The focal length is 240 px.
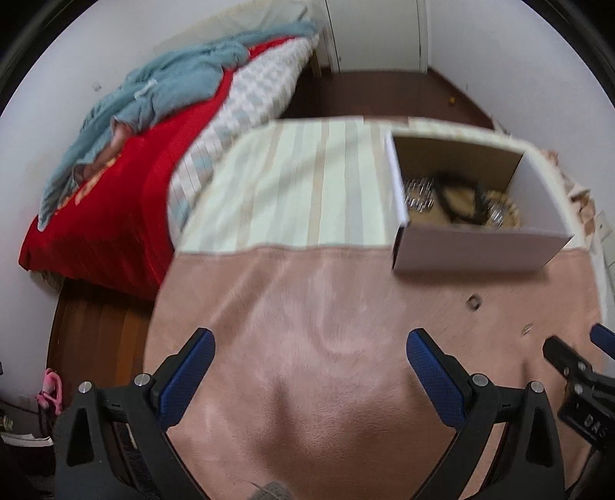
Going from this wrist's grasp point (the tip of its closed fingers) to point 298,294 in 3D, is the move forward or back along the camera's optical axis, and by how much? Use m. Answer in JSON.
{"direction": "forward", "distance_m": 0.080}

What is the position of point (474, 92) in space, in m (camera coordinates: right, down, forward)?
(1.100, -1.121, 0.959)

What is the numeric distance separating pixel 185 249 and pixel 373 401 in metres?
0.258

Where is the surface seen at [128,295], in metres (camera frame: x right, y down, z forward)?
(-0.807, 0.154, 0.818)

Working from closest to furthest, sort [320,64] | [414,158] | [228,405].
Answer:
1. [228,405]
2. [414,158]
3. [320,64]

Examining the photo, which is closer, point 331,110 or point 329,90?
point 331,110

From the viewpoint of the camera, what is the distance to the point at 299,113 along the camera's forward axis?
1276 millimetres

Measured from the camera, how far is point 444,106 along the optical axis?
3.730 ft

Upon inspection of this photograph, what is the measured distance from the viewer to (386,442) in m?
0.136

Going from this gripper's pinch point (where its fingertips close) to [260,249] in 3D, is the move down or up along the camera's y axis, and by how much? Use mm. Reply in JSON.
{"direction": "up", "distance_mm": 47}

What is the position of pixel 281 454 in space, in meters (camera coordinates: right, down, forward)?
(-0.023, 0.157, 0.142)

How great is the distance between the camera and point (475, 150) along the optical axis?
0.188 metres

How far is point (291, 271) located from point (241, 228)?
85mm

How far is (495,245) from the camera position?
14.4 cm

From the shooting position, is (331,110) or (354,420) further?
(331,110)

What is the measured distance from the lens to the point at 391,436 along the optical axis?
13.7 cm

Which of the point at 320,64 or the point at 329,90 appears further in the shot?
the point at 320,64

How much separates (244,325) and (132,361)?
33.37 inches

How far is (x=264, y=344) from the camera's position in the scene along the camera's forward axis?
0.192 meters

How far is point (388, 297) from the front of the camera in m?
0.195

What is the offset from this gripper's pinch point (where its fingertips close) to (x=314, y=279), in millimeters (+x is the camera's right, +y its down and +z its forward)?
(5, -18, 85)

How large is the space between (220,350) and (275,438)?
9.2cm

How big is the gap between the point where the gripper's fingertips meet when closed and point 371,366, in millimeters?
80

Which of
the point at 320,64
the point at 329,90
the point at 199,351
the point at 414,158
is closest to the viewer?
the point at 199,351

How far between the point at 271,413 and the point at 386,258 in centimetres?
17.1

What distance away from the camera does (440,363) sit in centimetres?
7.7

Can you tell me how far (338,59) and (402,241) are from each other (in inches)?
92.15
